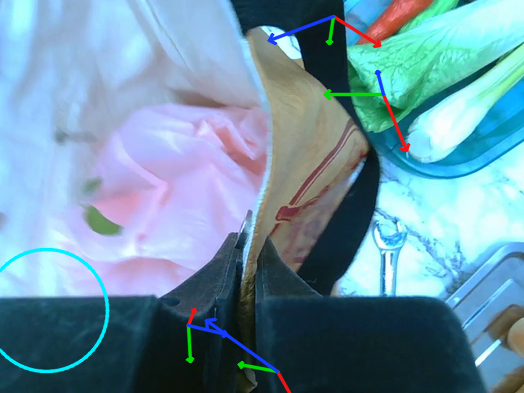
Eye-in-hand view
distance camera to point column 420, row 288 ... 423 mm.
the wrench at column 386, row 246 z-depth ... 428 mm.
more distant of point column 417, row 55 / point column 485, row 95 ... Point column 485, row 95.
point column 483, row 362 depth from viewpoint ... 407 mm.
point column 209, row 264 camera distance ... 103 mm.
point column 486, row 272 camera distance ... 407 mm.
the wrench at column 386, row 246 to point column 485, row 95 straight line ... 213 mm.
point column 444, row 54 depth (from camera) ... 323 mm.
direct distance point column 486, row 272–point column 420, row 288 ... 83 mm.
